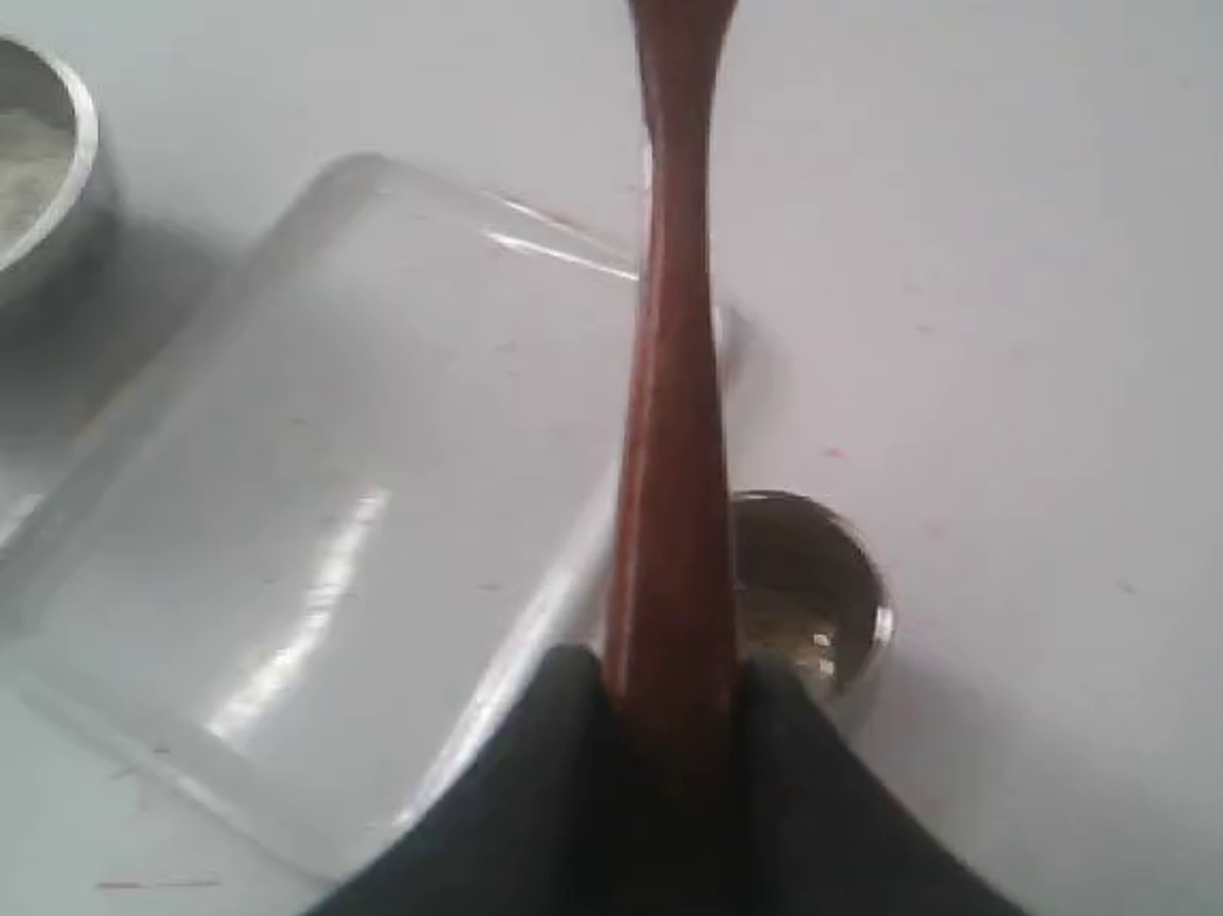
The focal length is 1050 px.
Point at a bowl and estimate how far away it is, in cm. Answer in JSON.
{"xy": [35, 79], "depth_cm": 42.8}
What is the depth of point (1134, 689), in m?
0.369
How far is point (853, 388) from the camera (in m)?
0.430
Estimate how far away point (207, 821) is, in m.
0.361
